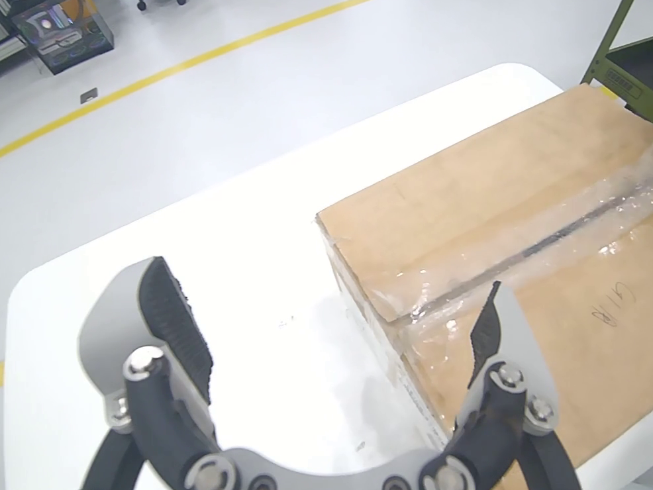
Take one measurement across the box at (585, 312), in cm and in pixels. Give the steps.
Real size ~ 25.1 cm
Edge pixels: (486, 129), (642, 416)
Size in pixels = sqrt((642 - 486)**2 + (416 - 129)**2) = 327 px
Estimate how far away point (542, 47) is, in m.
1.516
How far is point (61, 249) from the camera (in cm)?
129.8
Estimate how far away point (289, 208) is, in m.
0.488
